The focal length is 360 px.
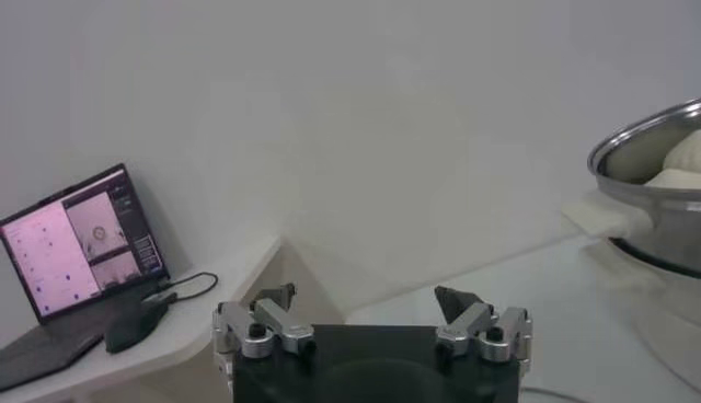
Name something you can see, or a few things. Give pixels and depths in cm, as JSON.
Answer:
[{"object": "open laptop", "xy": [75, 257], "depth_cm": 75.9}, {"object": "small white side table", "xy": [142, 352], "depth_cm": 43.8}, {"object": "dark mouse", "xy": [137, 326], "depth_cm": 48.1}]

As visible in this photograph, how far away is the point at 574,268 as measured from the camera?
570 millimetres

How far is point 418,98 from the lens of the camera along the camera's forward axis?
62.3 centimetres

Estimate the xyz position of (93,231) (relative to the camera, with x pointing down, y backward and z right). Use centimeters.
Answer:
(5.9, -73.9, -53.6)

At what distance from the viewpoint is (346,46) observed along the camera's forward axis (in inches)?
24.19

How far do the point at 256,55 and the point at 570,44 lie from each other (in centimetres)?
52.3

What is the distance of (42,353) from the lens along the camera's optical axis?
58.5 cm

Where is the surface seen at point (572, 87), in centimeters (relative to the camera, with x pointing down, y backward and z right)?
(-19.1, -58.9, 36.3)

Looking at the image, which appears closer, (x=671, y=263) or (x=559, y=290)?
(x=671, y=263)

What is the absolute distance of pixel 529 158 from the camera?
2.061 ft

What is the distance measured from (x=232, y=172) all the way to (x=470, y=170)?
1.471ft

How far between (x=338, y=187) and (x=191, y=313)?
0.328 m

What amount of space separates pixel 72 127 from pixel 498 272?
876mm

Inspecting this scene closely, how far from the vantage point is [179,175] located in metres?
0.717

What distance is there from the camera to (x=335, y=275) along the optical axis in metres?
0.733

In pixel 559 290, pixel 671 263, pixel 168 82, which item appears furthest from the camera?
pixel 168 82

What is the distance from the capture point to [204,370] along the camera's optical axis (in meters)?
0.844

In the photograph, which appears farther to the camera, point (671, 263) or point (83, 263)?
point (83, 263)
